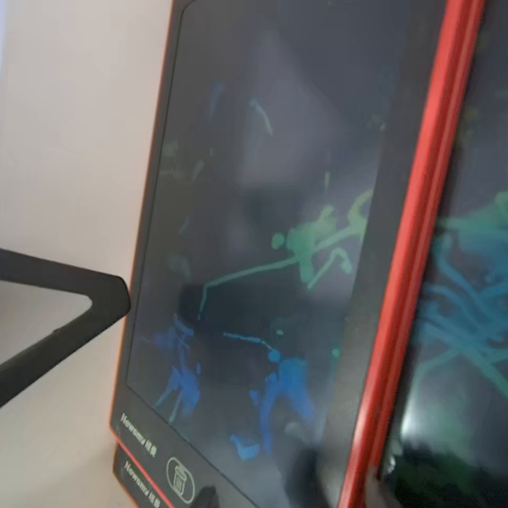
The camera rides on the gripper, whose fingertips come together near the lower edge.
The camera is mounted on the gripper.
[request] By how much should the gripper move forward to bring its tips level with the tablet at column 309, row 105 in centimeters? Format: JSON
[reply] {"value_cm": 6.6}
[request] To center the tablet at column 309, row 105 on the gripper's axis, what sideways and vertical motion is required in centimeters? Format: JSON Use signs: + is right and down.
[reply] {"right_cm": 0.6, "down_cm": -9.1}
